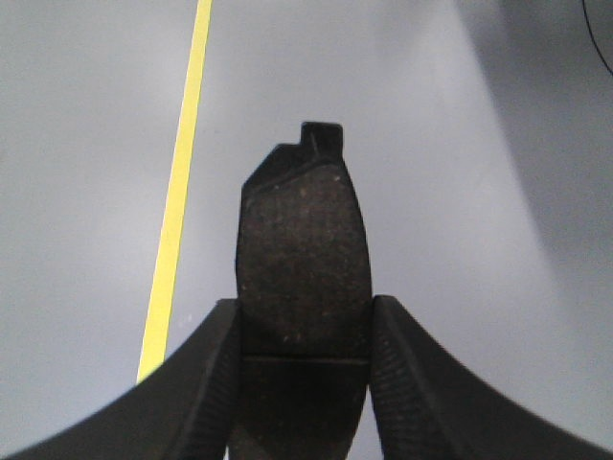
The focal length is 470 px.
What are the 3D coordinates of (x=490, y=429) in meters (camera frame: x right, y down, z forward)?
(0.026, 0.030, 0.066)

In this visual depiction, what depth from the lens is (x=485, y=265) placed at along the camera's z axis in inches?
50.17

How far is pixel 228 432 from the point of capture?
9.8 centimetres

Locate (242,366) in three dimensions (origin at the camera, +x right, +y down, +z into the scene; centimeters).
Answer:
(-1.5, 3.7, 11.6)

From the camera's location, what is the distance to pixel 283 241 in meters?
0.118

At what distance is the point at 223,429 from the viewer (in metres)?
0.092

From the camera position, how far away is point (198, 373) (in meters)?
0.084

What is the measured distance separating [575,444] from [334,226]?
2.70 inches

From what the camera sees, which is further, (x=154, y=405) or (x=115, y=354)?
(x=115, y=354)

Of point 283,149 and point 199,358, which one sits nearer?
point 199,358

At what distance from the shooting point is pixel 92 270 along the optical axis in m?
1.133

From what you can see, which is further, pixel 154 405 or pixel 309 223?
pixel 309 223

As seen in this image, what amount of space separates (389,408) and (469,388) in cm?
2.4

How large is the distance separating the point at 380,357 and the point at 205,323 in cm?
4.0

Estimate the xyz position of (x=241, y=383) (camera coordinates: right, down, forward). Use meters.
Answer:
(-0.016, 0.042, 0.117)

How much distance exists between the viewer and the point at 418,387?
79 mm

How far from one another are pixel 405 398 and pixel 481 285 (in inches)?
49.37

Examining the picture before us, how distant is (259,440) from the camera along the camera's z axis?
0.121 metres

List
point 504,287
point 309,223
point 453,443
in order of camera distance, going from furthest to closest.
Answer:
point 504,287 > point 309,223 > point 453,443

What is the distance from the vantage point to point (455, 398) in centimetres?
7.5

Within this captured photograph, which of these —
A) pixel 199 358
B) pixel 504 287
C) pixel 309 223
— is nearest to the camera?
pixel 199 358
